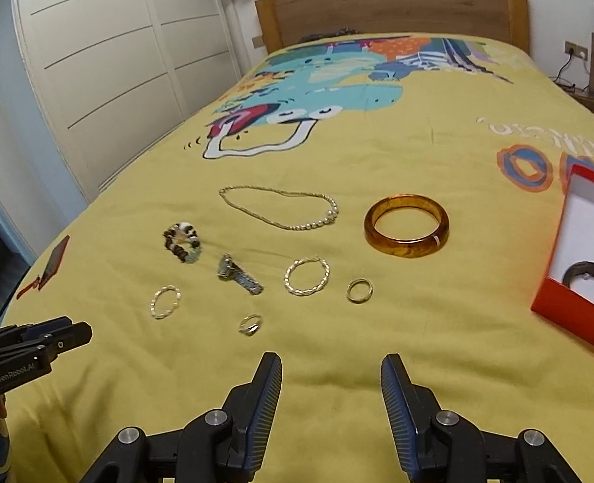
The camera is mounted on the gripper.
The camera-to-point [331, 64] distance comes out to 1087 millimetres.
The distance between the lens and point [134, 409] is 198 millimetres.
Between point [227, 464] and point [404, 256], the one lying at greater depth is point [404, 256].
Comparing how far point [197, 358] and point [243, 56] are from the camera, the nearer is point [197, 358].
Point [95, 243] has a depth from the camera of 452 millimetres.
